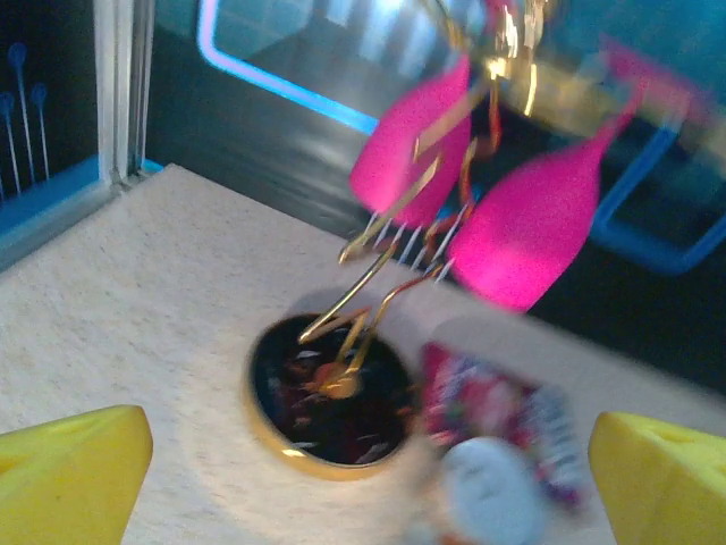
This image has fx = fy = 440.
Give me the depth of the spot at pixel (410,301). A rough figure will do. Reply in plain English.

It's roughly 52 centimetres from the lens.

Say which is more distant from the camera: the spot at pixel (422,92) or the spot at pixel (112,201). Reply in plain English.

That would be the spot at pixel (112,201).

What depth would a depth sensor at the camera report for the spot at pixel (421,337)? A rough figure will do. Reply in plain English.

48 centimetres from the camera.

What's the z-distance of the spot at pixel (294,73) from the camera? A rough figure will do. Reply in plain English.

Its depth is about 47 centimetres.

